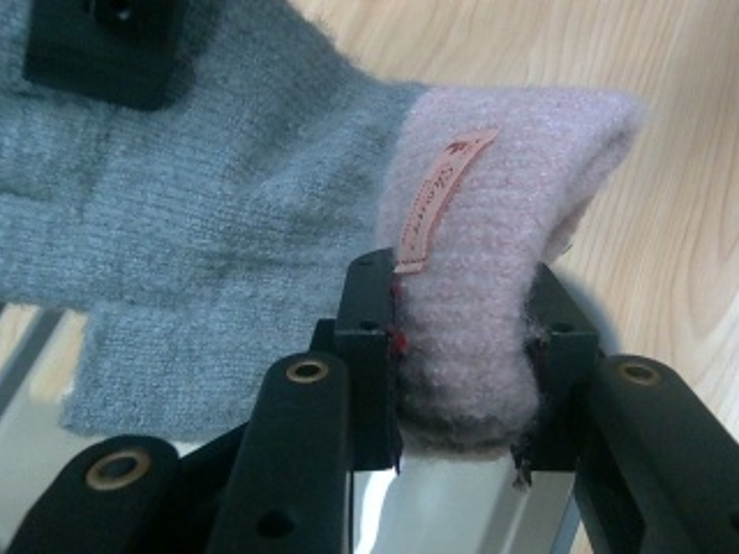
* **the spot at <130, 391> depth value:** 128 mm
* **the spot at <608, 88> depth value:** 276 mm
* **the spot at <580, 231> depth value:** 254 mm
